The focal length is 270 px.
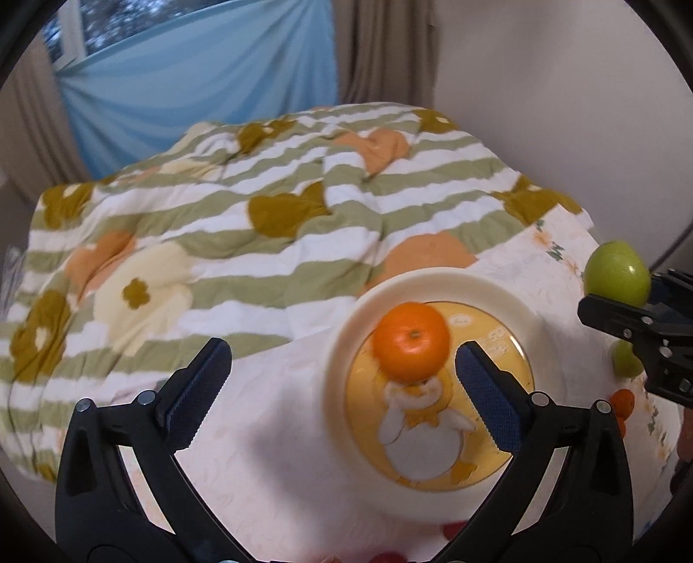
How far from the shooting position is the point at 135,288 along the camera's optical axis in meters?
0.422

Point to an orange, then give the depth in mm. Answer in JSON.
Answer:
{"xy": [410, 341], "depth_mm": 163}

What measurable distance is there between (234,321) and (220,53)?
113.1 centimetres

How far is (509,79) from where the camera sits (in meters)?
0.631

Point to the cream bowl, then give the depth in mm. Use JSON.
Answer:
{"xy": [347, 347], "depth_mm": 190}

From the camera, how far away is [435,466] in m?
0.143

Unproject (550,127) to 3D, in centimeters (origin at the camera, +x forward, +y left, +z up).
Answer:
(58.1, -66.1, 44.1)

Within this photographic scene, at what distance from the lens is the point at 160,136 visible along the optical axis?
0.921 m

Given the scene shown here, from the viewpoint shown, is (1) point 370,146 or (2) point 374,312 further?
(1) point 370,146

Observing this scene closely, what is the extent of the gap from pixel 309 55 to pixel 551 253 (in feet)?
4.144

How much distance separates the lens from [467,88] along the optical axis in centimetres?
84.1

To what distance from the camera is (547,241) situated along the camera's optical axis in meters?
0.280

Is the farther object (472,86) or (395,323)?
(472,86)

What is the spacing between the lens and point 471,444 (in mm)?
150

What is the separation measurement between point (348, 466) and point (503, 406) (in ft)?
0.371

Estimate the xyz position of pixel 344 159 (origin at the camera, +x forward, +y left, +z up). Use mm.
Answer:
(610, 1, 253)

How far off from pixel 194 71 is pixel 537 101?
1336 mm

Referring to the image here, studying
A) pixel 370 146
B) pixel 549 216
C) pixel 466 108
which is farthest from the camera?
pixel 466 108

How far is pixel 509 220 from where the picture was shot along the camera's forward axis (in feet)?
1.514

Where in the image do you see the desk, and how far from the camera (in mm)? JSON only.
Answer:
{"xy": [269, 477], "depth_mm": 146}
